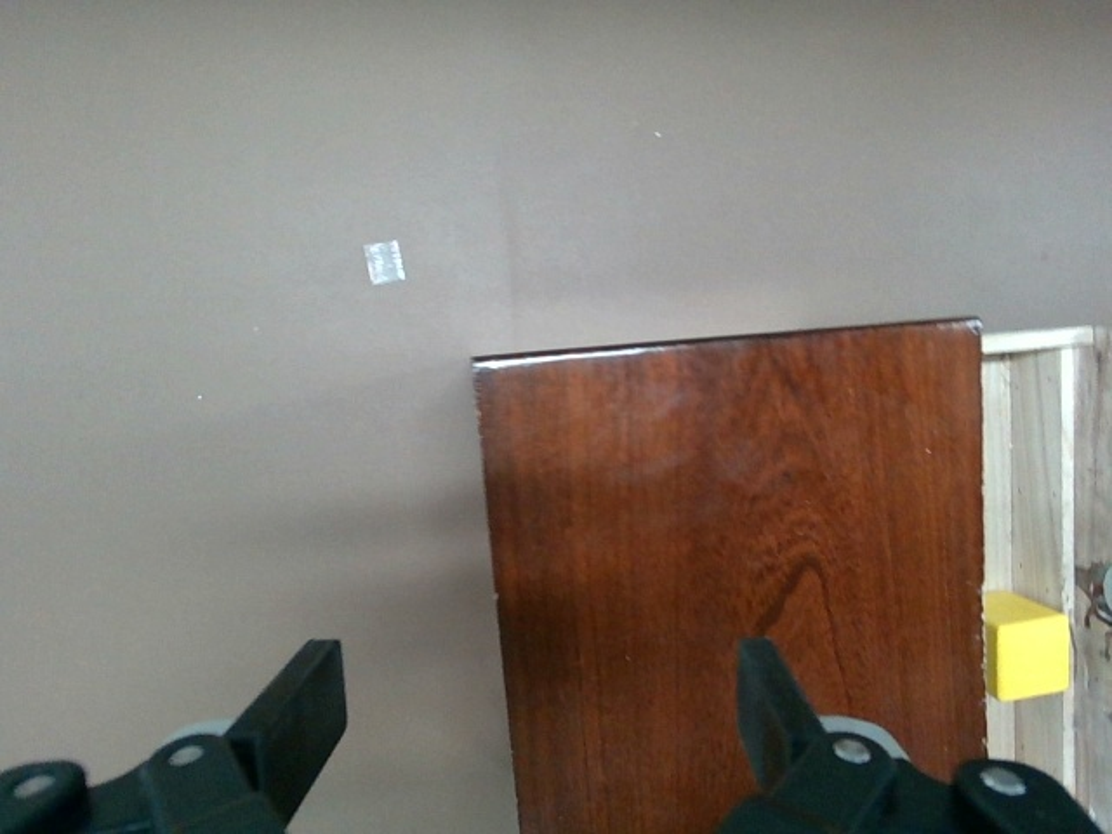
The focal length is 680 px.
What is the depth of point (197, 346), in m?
0.490
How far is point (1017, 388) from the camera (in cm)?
44.0
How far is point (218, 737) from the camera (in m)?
0.111
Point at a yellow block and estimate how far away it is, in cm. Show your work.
Position in the image: (1025, 633)
Endpoints: (1027, 600), (1027, 697)
Span in the image = 697 - 600 = 97 px
True span: about 5.9 cm
Distance from the camera = focal length * true span / span in the image = 680 * 5.9 / 97 = 41.4 cm
